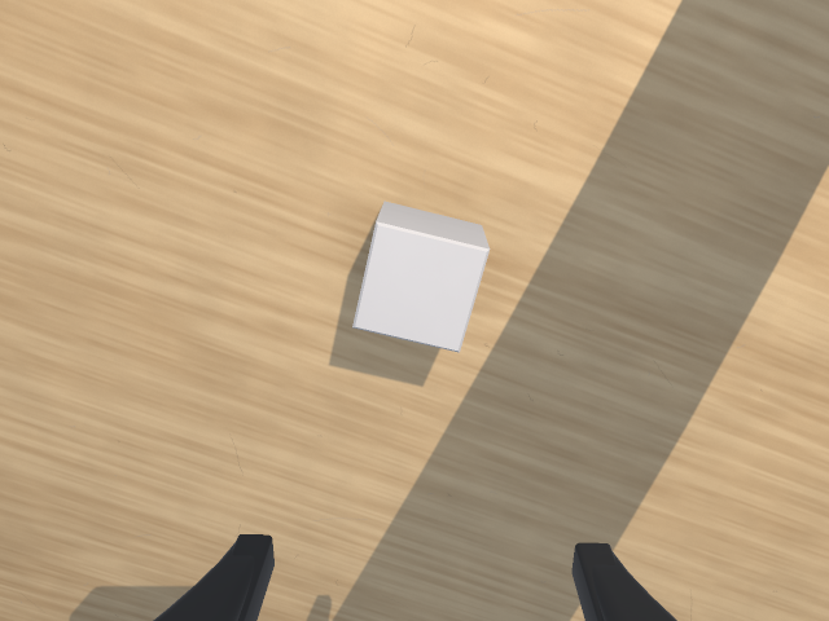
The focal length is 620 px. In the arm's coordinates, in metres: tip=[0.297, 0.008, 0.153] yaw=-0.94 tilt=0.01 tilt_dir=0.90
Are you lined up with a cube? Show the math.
Cube: pixel (421, 277)
Spot straight below the gripper: (429, 273)
Offset right in the picture ≈ -0.004 m
Offset up in the picture ≈ -0.002 m
Picture right, in the arm's axes = (cos(yaw), sin(yaw)) = (cos(-0.94), sin(-0.94)) = (0.590, -0.808)
Picture up, in the arm's axes = (-sin(yaw), cos(yaw)) = (0.808, 0.590)
Move = offset right * picture right + offset up * picture up = -0.004 * (0.590, -0.808) + (-0.002) * (0.808, 0.590) = (-0.004, 0.002) m
New position = tip + move = (0.297, 0.008) + (-0.004, 0.002) = (0.293, 0.010) m
Distance to move = sqrt((-0.004)^2 + 0.002^2) = 0.004 m
Lined up (within 0.02 m)? 0.004 < 0.02, so yes
